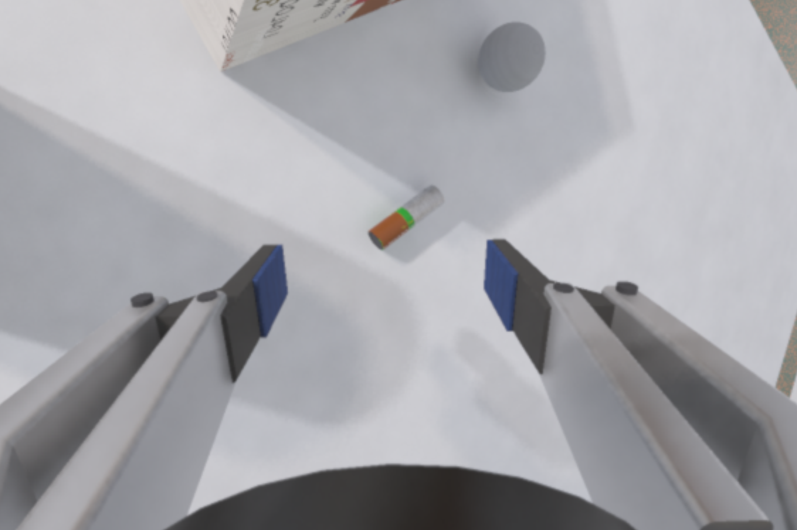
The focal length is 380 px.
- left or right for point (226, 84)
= left
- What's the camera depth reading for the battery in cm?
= 22.0
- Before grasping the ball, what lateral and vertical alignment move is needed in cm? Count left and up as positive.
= [-7.4, 7.9]
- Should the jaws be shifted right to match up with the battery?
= Yes
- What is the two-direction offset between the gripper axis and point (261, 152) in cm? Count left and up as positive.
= [6.2, 3.1]
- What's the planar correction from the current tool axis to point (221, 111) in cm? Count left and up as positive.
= [7.7, 5.0]
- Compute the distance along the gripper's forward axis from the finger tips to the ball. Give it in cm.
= 11.5
